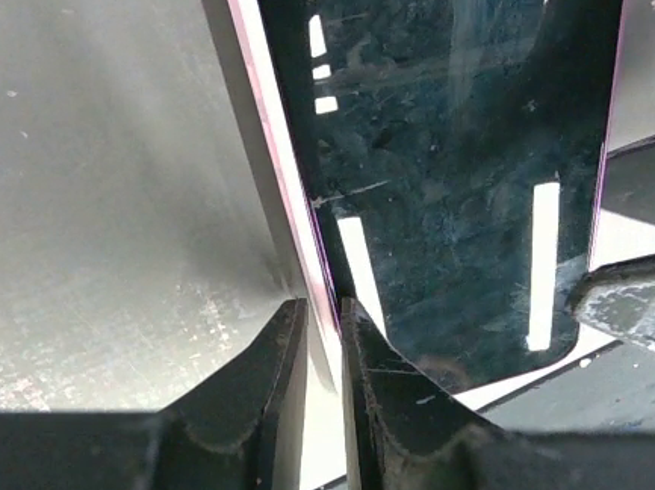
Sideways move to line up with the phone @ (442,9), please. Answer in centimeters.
right: 2.2 cm
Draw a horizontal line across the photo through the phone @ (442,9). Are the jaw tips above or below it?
below
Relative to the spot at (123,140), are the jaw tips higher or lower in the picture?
lower
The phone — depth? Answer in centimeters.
11.1 cm
